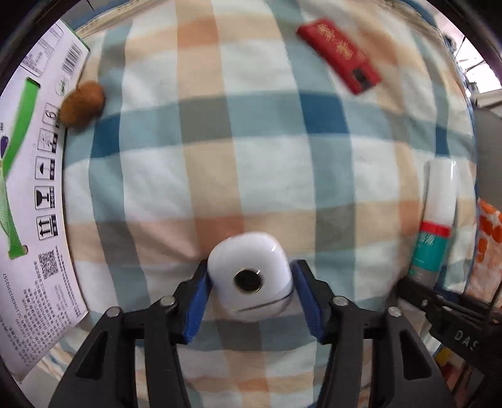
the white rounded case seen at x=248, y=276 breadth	4.5 cm
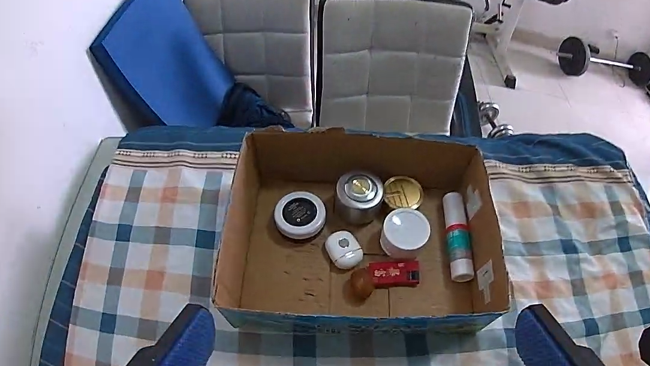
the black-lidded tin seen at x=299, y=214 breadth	7.6 cm
